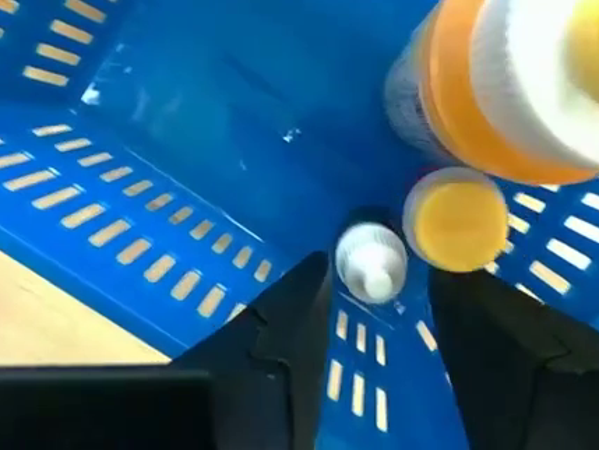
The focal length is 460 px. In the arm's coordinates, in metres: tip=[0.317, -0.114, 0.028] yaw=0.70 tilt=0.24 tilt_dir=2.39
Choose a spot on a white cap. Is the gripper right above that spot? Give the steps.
White cap: pixel (372, 256)
Going straight down, the gripper lands at: (389, 273)
Gap right in the picture ≈ -0.005 m
Gap up in the picture ≈ 0.007 m
Picture right, in the arm's axes = (cos(yaw), sin(yaw)) = (cos(0.70), sin(0.70)) = (0.765, 0.644)
Picture up, in the arm's axes = (-sin(yaw), cos(yaw)) = (-0.644, 0.765)
Move = gap right × picture right + gap up × picture up = -0.005 × (0.765, 0.644) + 0.007 × (-0.644, 0.765) = (-0.008, 0.002) m
Target = tip + move = (0.317, -0.114) + (-0.008, 0.002) = (0.309, -0.112) m
Distance to move = √((-0.008)² + 0.002²) = 0.008 m
Lined up (within 0.02 m)? 0.008 < 0.02, so yes
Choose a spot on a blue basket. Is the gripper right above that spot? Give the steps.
Blue basket: pixel (148, 94)
Going straight down, the gripper lands at: (389, 273)
Gap right in the picture ≈ -0.071 m
Gap up in the picture ≈ 0.046 m
Picture right, in the arm's axes = (cos(yaw), sin(yaw)) = (cos(0.70), sin(0.70)) = (0.765, 0.644)
Picture up, in the arm's axes = (-sin(yaw), cos(yaw)) = (-0.644, 0.765)
Move = gap right × picture right + gap up × picture up = -0.071 × (0.765, 0.644) + 0.046 × (-0.644, 0.765) = (-0.084, -0.011) m
Target = tip + move = (0.317, -0.114) + (-0.084, -0.011) = (0.233, -0.125) m
Distance to move = √((-0.084)² + (-0.011)²) = 0.085 m
Lined up (within 0.02 m)? 0.085 ≥ 0.02, so no
